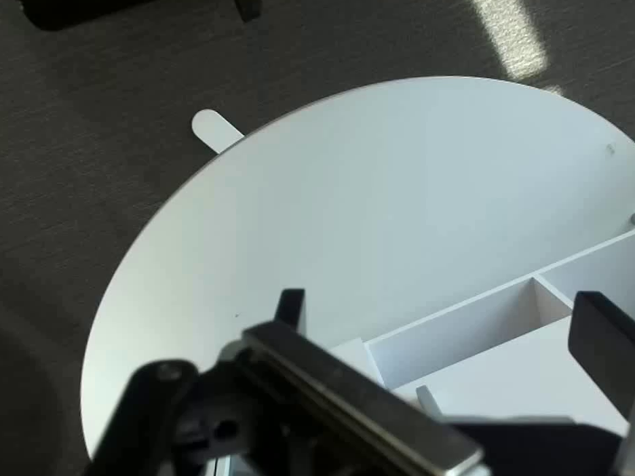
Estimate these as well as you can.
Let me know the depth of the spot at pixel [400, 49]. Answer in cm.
The distance from the camera to the spot at pixel [400, 49] is 115.5 cm.

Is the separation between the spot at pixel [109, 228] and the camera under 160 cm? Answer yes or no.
Yes.

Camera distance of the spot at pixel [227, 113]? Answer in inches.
From the viewpoint of this photo, the spot at pixel [227, 113] is 45.9 in away.

